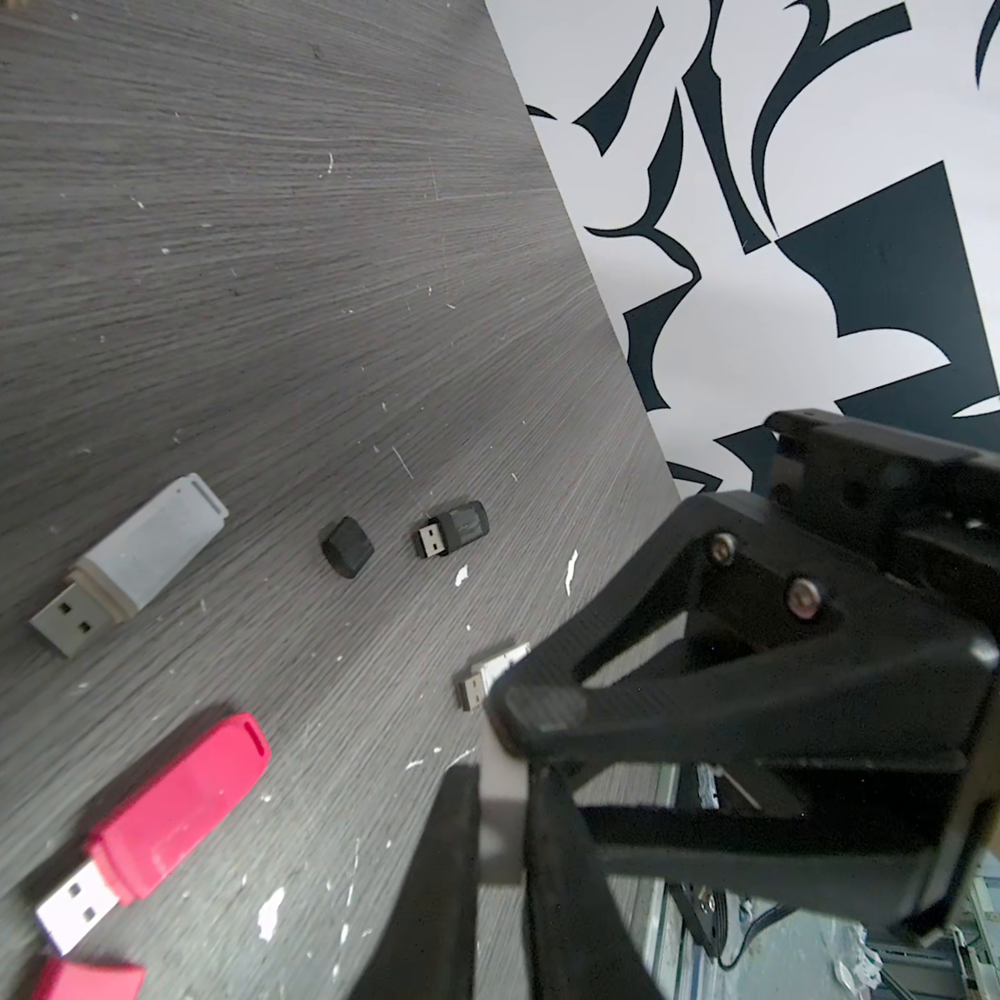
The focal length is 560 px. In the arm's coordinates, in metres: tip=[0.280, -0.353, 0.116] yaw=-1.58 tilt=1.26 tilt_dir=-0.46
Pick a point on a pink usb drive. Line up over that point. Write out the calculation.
Pink usb drive: at (162, 823)
Spot straight below the gripper: (204, 819)
Offset right in the image ≈ -0.010 m
Offset up in the image ≈ -0.002 m
Image right, in the arm's axes = (cos(yaw), sin(yaw)) = (cos(-1.58), sin(-1.58)) = (-0.009, -1.000)
Image up, in the arm's axes = (-sin(yaw), cos(yaw)) = (1.000, -0.009)
Move = offset right × image right + offset up × image up = -0.010 × (-0.009, -1.000) + (-0.002) × (1.000, -0.009) = (-0.002, 0.010) m
New position = tip + move = (0.280, -0.353) + (-0.002, 0.010) = (0.278, -0.343) m
Distance to move = √((-0.002)² + 0.010²) = 0.010 m
Lined up before moving (within 0.02 m)? 0.010 < 0.02, so yes
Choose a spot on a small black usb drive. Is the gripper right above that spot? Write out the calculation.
Small black usb drive: at (457, 528)
Spot straight below the gripper: (204, 819)
Offset right in the image ≈ 0.092 m
Offset up in the image ≈ 0.116 m
Image right, in the arm's axes = (cos(yaw), sin(yaw)) = (cos(-1.58), sin(-1.58)) = (-0.009, -1.000)
Image up, in the arm's axes = (-sin(yaw), cos(yaw)) = (1.000, -0.009)
Move = offset right × image right + offset up × image up = 0.092 × (-0.009, -1.000) + 0.116 × (1.000, -0.009) = (0.115, -0.093) m
New position = tip + move = (0.280, -0.353) + (0.115, -0.093) = (0.395, -0.446) m
Distance to move = √(0.115² + (-0.093)²) = 0.148 m
Lined up (within 0.02 m)? 0.148 ≥ 0.02, so no
